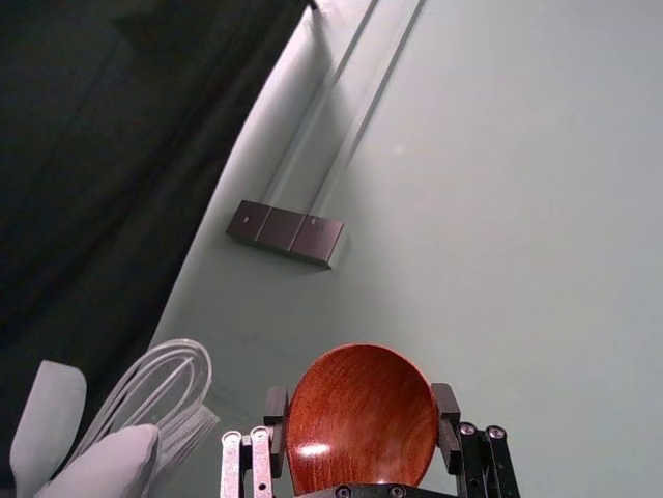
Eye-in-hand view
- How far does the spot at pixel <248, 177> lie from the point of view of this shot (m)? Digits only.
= 0.942
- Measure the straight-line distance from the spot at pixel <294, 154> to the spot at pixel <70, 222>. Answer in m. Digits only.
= 0.470
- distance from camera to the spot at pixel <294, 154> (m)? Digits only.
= 0.937
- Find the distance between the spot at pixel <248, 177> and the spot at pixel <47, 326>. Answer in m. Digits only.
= 0.491
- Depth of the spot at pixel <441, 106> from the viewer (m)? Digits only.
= 0.840
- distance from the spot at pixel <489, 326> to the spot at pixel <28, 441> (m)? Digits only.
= 0.609
